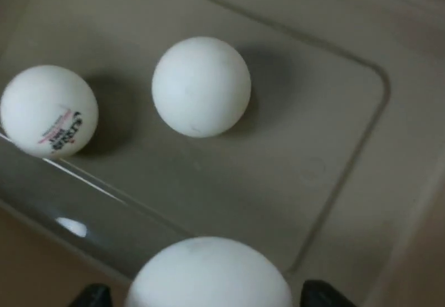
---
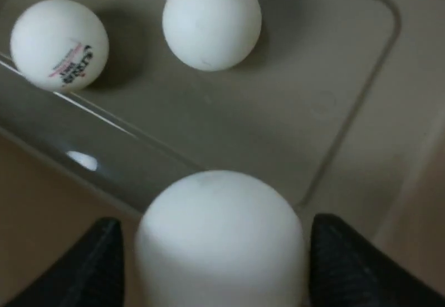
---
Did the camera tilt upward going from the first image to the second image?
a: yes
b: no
b: no
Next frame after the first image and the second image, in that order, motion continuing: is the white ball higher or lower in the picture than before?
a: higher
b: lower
a: higher
